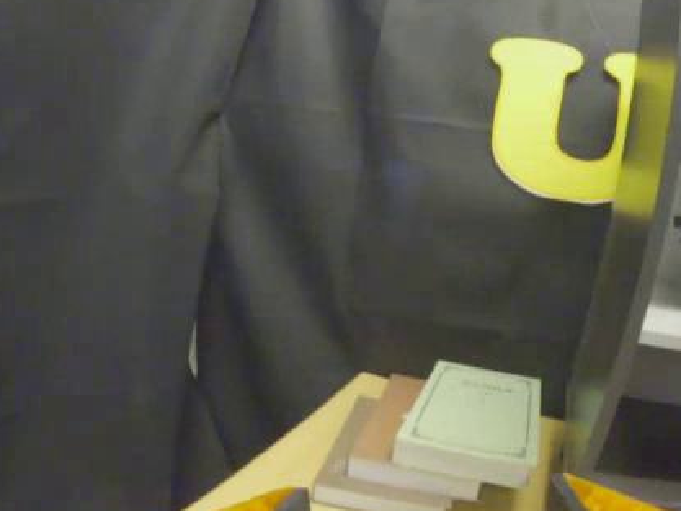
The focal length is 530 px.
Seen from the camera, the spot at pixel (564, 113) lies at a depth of 32.9 inches.
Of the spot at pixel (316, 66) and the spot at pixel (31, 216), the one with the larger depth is the spot at pixel (316, 66).
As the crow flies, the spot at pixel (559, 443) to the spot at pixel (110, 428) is 32.4 inches.
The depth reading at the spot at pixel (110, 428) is 34.9 inches.
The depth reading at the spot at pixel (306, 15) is 37.8 inches.
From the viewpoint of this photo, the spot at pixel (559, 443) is 31.3 inches away.
